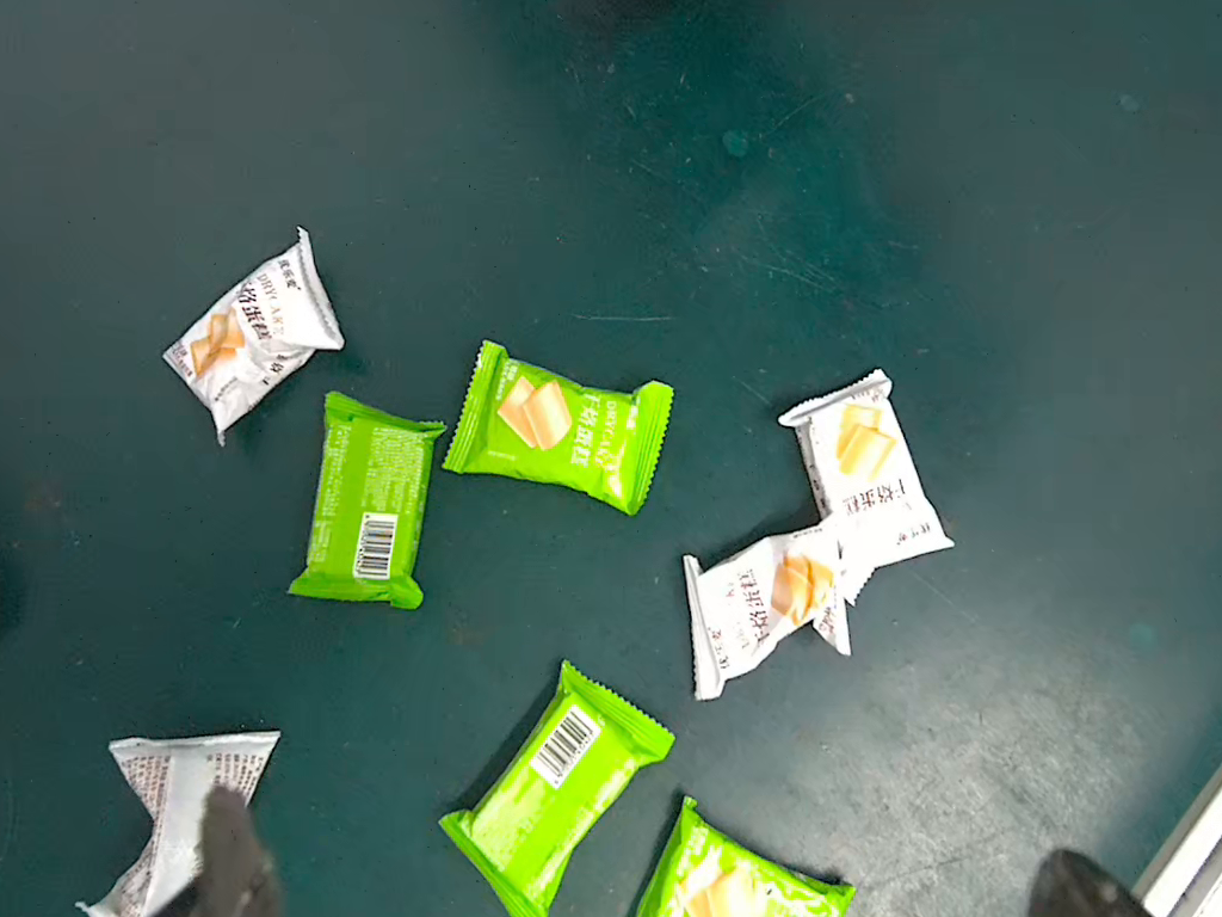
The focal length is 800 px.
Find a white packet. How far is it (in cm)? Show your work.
Position in the image: (270, 321)
Edges: (195, 391), (322, 287)
Size in pixels = √((322 − 195)² + (391 − 287)²) = 164 px
Real size ≈ 6.5 cm
Depth = focal length × real size ÷ size in pixels = 800 × 6.5 ÷ 164 = 31.7 cm
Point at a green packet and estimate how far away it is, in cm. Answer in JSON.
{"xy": [596, 739], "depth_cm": 30.9}
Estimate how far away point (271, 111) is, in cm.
38.6
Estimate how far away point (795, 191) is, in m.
0.39
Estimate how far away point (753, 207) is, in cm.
38.8
